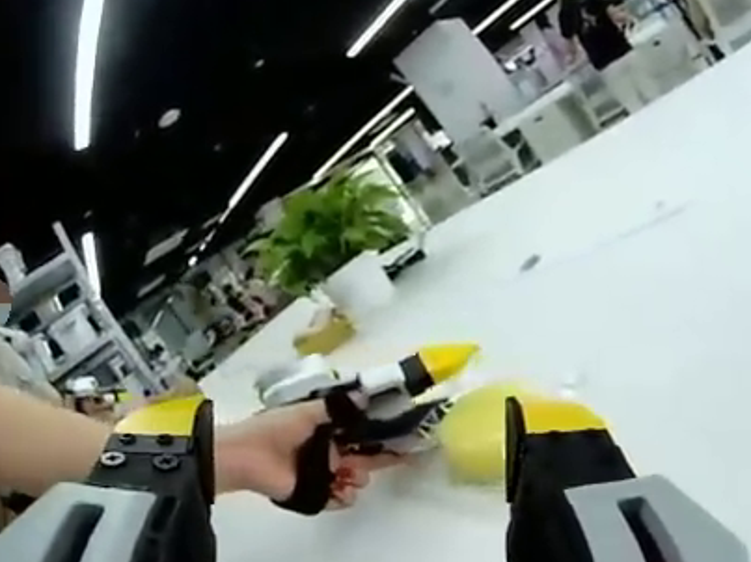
Looking from the camera, where would a wedge on the green plant stop it from drifting sideways into the yellow silicone block at [474, 427], right or left?

Right.

A gripper sweeps horizontally across the image from the right edge to the left edge. Which does it pass first, the green plant or the yellow silicone block at [474, 427]?

The yellow silicone block.

Which has less clearance from the photo's top edge, the yellow silicone block at [474, 427] or the green plant?

The green plant.

A robot ignoring depth compares the image sizes of the green plant and the yellow silicone block at [474, 427]. Would it underestimate or overestimate the true size of the yellow silicone block at [474, 427] relative to the green plant?

Overestimate.

